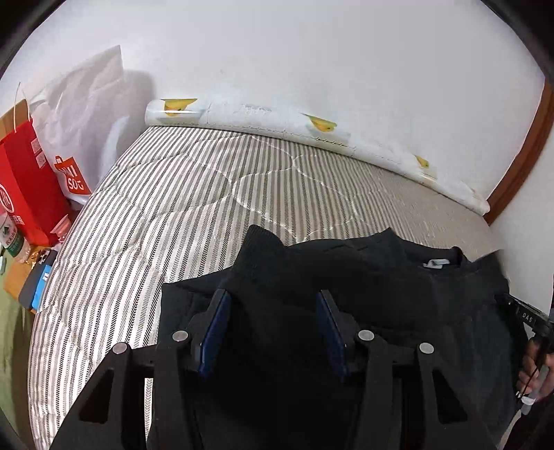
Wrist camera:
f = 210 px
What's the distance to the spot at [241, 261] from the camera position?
Estimated at 15.3cm.
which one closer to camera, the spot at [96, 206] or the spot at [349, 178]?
The nearer one is the spot at [96, 206].
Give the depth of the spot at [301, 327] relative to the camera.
13.1cm or so.
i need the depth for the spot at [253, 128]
Looks like 31.3cm.
